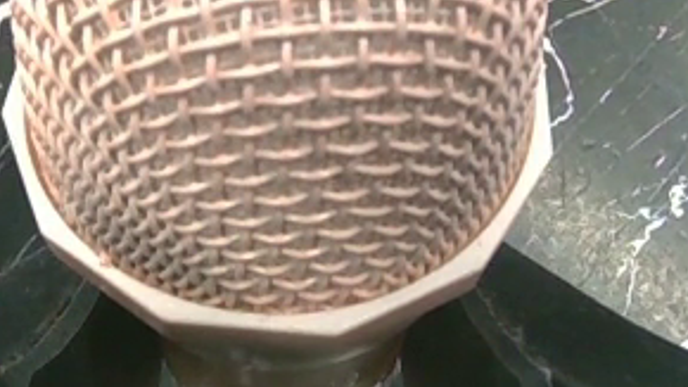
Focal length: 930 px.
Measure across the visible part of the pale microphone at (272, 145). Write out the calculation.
True size: about 5.1 cm
Edges: (15, 148), (549, 143)
Size in the image = sqrt((549 - 15)^2 + (148 - 143)^2) = 534 px
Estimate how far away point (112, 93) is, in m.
0.070
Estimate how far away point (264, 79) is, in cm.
6.7
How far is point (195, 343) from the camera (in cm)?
8.8
